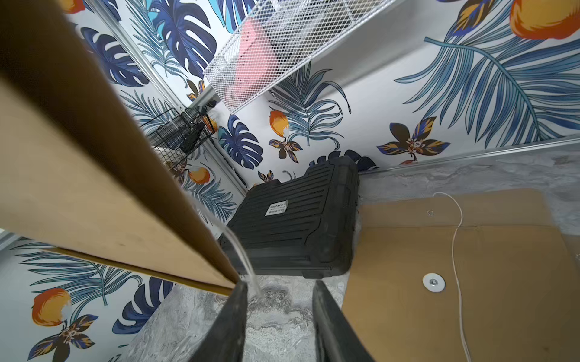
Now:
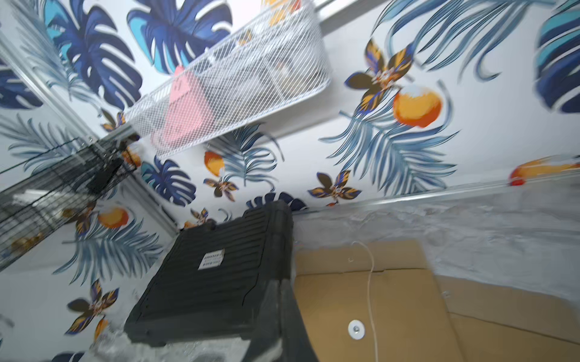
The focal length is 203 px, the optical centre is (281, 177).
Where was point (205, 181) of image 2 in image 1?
[270, 142]
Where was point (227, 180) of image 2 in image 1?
[291, 140]
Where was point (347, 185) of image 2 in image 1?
[430, 136]
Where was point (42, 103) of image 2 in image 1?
[148, 81]
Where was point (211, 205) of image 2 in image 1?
[276, 167]
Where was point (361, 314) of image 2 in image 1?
[442, 268]
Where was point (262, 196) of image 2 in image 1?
[326, 156]
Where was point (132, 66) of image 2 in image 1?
[208, 32]
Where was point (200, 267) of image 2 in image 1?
[267, 214]
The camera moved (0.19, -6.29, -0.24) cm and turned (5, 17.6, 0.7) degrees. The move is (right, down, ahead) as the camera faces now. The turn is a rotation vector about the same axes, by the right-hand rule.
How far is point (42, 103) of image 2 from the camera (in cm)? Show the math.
In image 1: (148, 81)
Lens distortion: small, but non-square pixels can throw off triangulation
Depth by eye ≈ 58.9 cm
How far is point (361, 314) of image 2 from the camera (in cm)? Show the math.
In image 1: (442, 268)
Lens distortion: small, but non-square pixels can throw off triangulation
Depth by eye ≈ 32.5 cm
